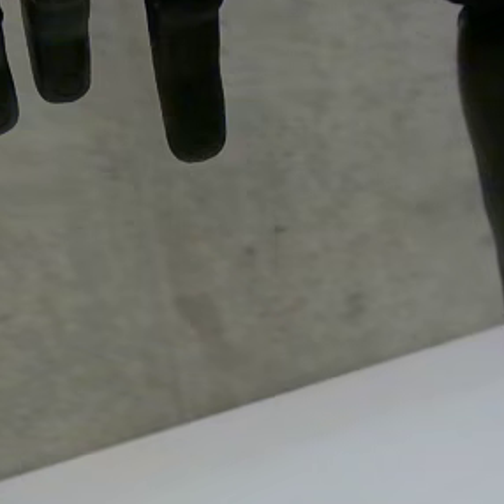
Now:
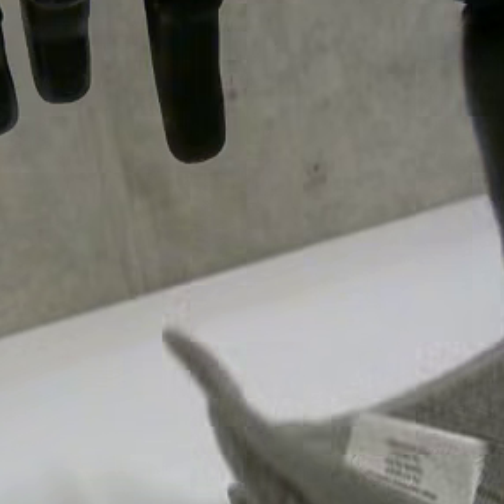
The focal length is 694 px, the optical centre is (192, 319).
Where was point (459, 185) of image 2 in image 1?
[487, 312]
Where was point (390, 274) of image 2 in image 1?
[450, 404]
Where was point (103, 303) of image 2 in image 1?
[153, 429]
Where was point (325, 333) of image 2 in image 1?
[411, 466]
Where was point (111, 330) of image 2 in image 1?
[175, 458]
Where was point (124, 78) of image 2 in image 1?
[180, 213]
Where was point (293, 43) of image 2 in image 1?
[333, 183]
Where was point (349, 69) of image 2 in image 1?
[384, 207]
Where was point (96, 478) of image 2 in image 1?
out of view
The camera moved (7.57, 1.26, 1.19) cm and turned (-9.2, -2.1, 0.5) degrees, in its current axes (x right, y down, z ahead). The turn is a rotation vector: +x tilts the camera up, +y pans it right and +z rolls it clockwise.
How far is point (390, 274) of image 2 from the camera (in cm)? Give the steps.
Same point in image 1: (450, 404)
Lens distortion: small
Without the rotation = (450, 404) rotated by (9.2, 2.1, -0.5) degrees = (478, 290)
Disparity in x = 478 - 390 = 88 px
Pixels from centre = 478 - 192 = 286 px
Depth = (focal length * move right - pixels from centre * move ahead) / disparity = (694 * 7.57 - 286 * 1.19) / 88 = (5253.58 - 340.34) / 88 = 4913.24 / 88 = 55.8 cm
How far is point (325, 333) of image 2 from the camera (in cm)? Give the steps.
Same point in image 1: (411, 466)
Lens distortion: small
Without the rotation = (411, 466) rotated by (9.2, 2.1, -0.5) degrees = (435, 352)
Disparity in x = 435 - 325 = 110 px
Pixels from centre = 435 - 192 = 243 px
Depth = (focal length * move right - pixels from centre * move ahead) / disparity = (694 * 7.57 - 243 * 1.19) / 110 = (5253.58 - 289.17) / 110 = 4964.41 / 110 = 45.1 cm
